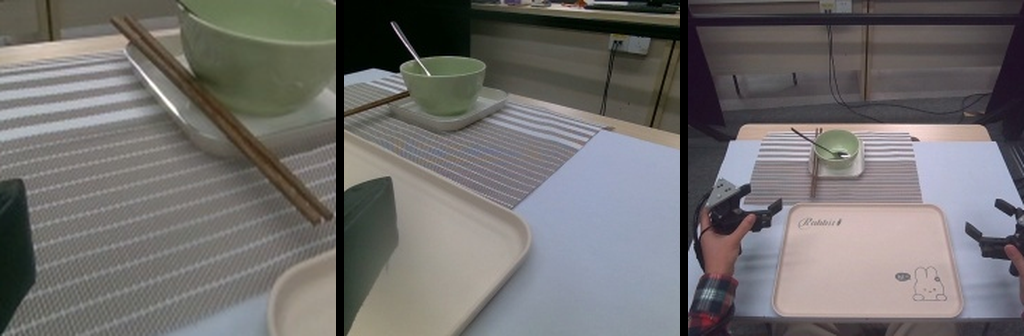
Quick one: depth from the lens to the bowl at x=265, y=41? 9.8 in.
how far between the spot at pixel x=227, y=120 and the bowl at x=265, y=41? 2.0 in.
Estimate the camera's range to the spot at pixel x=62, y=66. 14.0 in.
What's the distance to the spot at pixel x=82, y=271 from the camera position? 8.0 in.
